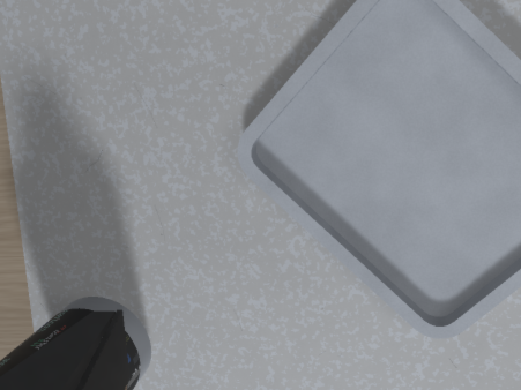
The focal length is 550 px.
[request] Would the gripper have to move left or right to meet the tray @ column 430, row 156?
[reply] right
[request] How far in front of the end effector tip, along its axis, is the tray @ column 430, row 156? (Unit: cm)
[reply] 16.4
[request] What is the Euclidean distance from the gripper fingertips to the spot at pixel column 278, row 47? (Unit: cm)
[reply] 18.9
